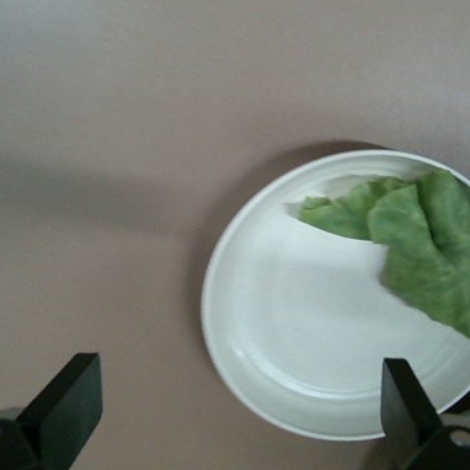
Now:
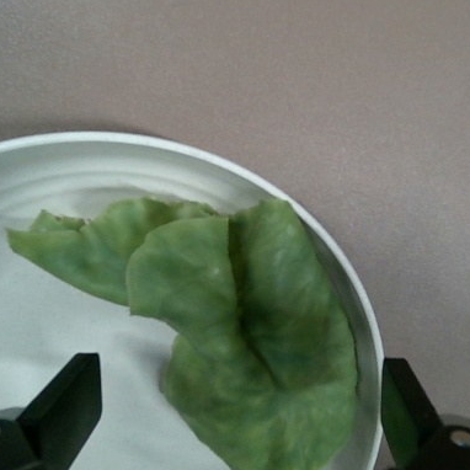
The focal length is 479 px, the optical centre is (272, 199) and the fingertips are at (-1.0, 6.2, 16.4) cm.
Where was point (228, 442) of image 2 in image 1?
[432, 302]
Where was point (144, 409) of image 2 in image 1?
[373, 294]
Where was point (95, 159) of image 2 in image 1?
[334, 165]
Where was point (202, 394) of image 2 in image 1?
[412, 279]
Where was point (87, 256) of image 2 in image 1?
[339, 217]
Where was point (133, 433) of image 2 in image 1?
[369, 308]
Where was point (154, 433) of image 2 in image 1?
[381, 307]
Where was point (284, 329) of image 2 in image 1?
[455, 238]
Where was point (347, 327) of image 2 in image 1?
out of view
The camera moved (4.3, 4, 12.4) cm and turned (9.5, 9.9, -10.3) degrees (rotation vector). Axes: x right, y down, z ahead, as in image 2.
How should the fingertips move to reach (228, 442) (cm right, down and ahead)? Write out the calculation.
In image 1: (432, 302)
Lens distortion: small
Corrected for the turn = (432, 302) rotated by (-9.5, -9.9, 10.3) degrees = (322, 403)
Parallax in x = 322 − 228 = 94 px
Pixels from centre = 322 − 272 = 50 px
Depth = (focal length × move right − pixels from centre × move ahead) / parallax = (479 × 4.3 − 50 × 12.4) / 94 = (2059.7 − 620) / 94 = 1439.7 / 94 = 15.3 cm
Right of the camera = (x − centre x) × depth / focal length = (228 − 272) × 15.3 / 479 = -1.4 cm
Down from the camera = (y − centre y) × depth / focal length = (442 − 199) × 15.3 / 479 = 7.8 cm
From the fingertips = (right, down, depth) − fingertips = (-1.4, 7.8, 15.3) − (-1.0, 6.2, 16.4) = (-0.4, 1.6, -1.1) cm
Between the fingers? maybe
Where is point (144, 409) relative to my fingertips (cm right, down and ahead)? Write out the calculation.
In image 1: (373, 294)
Lens distortion: small
Corrected for the turn = (373, 294) rotated by (-9.5, -9.9, 10.3) degrees = (266, 387)
Parallax in x = 266 − 144 = 122 px
Pixels from centre = 266 − 272 = -6 px
Depth = (focal length × move right − pixels from centre × move ahead) / parallax = (479 × 4.3 − (-6) × 12.4) / 122 = (2059.7 − (-74.4)) / 122 = 2134.1 / 122 = 17.5 cm
Right of the camera = (x − centre x) × depth / focal length = (144 − 272) × 17.5 / 479 = -4.7 cm
Down from the camera = (y − centre y) × depth / focal length = (409 − 199) × 17.5 / 479 = 7.7 cm
From the fingertips = (right, down, depth) − fingertips = (-4.7, 7.7, 17.5) − (-1.0, 6.2, 16.4) = (-3.7, 1.5, 1.1) cm
Between the fingers? maybe
